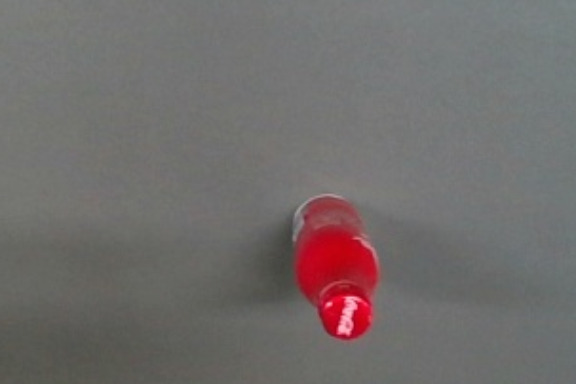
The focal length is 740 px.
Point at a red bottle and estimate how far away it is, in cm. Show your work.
Position in the image: (331, 248)
Endpoints: (299, 283), (373, 251)
Size in pixels = sqrt((373 - 299)^2 + (283 - 251)^2) = 81 px
Physical size: about 5.1 cm
Depth = focal length * physical size / size in pixels = 740 * 5.1 / 81 = 46.6 cm
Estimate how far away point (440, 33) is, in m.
0.52
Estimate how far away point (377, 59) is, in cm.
53.0
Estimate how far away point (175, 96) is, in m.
0.55
